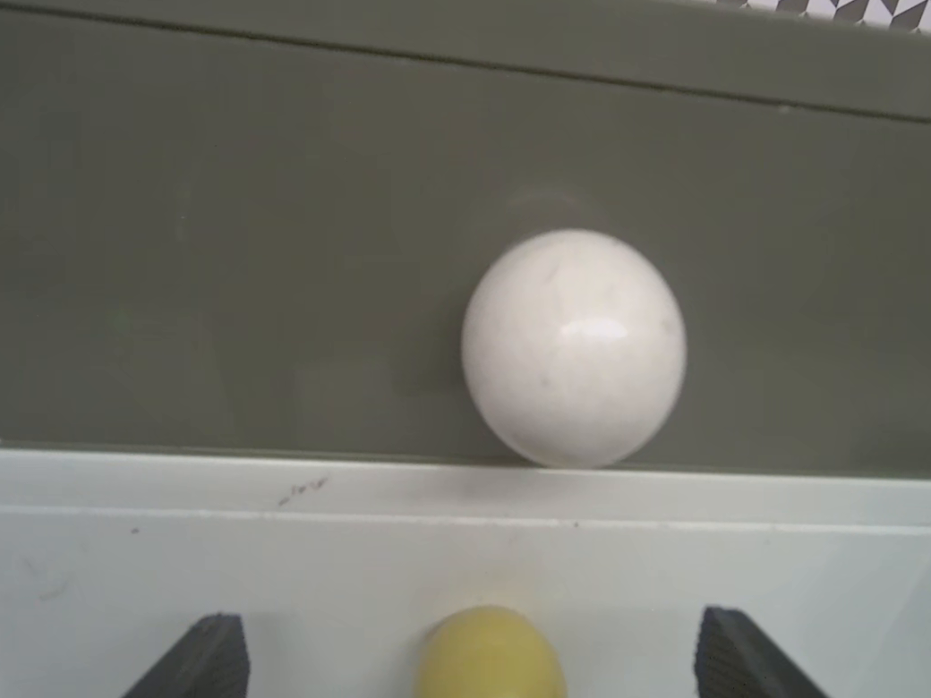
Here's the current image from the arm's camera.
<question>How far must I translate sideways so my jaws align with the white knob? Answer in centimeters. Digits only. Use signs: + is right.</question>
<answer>1.6</answer>
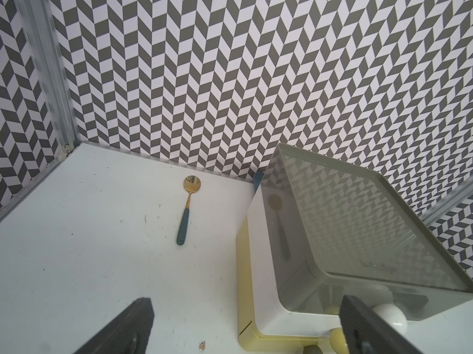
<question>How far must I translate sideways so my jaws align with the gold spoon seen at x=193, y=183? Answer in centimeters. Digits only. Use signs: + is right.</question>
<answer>-10.7</answer>
